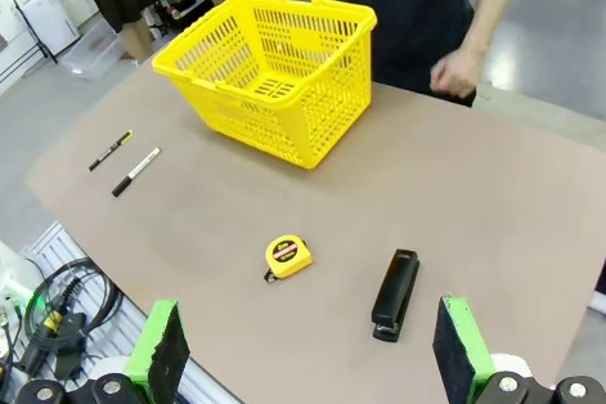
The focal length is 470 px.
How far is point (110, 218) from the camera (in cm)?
85.2
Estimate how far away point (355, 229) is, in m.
0.687
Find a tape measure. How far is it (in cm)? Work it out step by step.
Pixel: (287, 254)
Opposite edges: (268, 264), (305, 246)
Apparent span = sqrt((305 - 268)^2 + (264 - 246)^2) = 41 px
Real span: about 5.9 cm
Distance from the camera = focal length * real span / apparent span = 470 * 5.9 / 41 = 67.6 cm
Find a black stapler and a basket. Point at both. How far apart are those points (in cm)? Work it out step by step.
Black stapler: pixel (396, 287), depth: about 56.3 cm
Basket: pixel (270, 68), depth: about 99.2 cm
Gap across the image: about 40.5 cm
Depth gap = 99.2 - 56.3 = 42.9 cm
Total distance = sqrt(gap across the image^2 + depth gap^2) = sqrt(40.5^2 + 42.9^2) = 59.0 cm
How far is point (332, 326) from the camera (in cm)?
59.4
